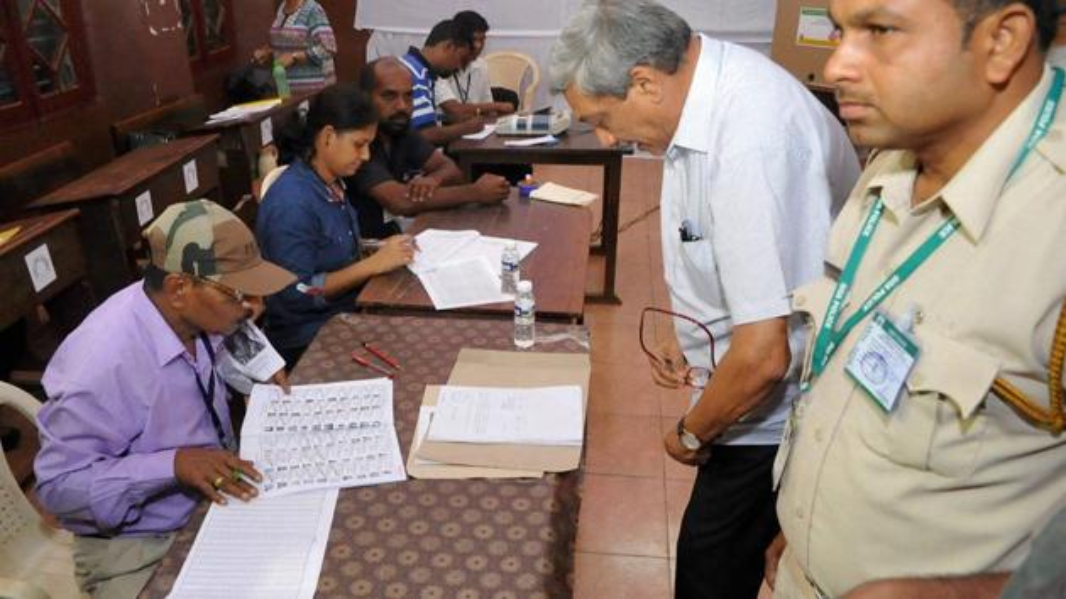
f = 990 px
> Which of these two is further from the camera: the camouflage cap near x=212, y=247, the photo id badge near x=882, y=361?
camouflage cap
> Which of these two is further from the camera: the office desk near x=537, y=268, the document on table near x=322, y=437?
office desk
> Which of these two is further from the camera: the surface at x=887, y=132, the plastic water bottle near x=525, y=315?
plastic water bottle near x=525, y=315
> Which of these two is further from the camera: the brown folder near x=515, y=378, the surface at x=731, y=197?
brown folder near x=515, y=378
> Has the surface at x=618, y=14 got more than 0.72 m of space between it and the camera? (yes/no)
yes
